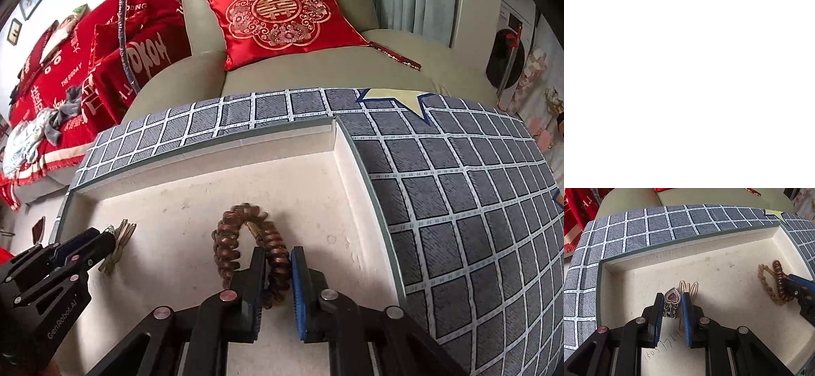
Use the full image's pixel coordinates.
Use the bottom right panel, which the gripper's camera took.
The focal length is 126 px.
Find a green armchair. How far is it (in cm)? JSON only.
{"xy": [672, 192], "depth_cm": 49.3}
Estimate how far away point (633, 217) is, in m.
0.22
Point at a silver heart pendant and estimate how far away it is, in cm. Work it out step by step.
Pixel: (672, 298)
Edge pixels: (671, 318), (673, 287)
Size in the image = √((673 − 671)² + (318 − 287)²) = 31 px
Real size ≈ 3.4 cm
Distance = focal length × real size ÷ size in the image = 126 × 3.4 ÷ 31 = 13.8 cm
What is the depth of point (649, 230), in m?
0.21
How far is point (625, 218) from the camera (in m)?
0.23
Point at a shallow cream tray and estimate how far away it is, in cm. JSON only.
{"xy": [712, 247], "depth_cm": 16.3}
